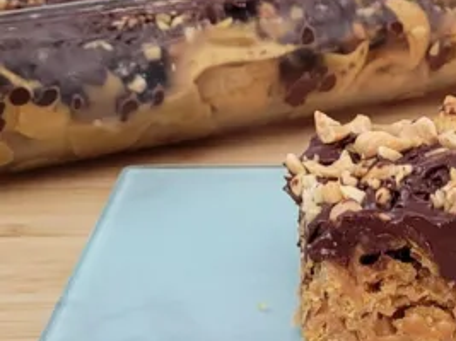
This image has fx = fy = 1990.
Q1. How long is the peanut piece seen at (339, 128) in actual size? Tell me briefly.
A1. At full length, the peanut piece seen at (339, 128) measures close to 1.0 centimeters.

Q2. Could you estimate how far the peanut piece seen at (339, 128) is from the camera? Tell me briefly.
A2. Measured from the camera, the peanut piece seen at (339, 128) is 37.1 centimeters away.

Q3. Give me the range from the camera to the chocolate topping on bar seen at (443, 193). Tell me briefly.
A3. The chocolate topping on bar seen at (443, 193) appears at a camera distance of 34.4 centimeters.

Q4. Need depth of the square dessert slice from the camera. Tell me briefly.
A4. Along the camera's viewing axis, the square dessert slice is 33.9 centimeters out.

